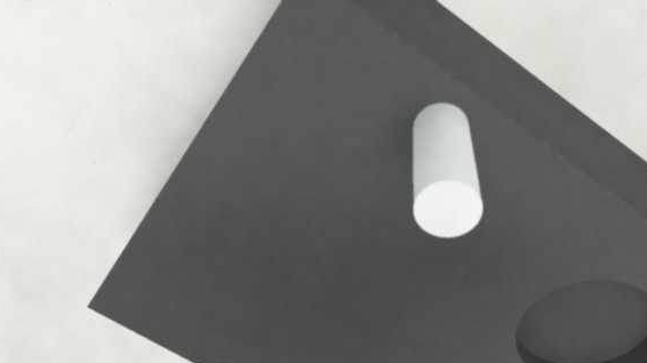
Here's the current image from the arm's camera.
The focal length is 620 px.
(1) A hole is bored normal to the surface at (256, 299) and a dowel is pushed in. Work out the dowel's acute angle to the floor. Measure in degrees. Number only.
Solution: 90
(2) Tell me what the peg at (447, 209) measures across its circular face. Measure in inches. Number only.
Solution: 0.6
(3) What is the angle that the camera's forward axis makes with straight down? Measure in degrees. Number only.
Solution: 32
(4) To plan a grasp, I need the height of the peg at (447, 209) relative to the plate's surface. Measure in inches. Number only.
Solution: 1.6
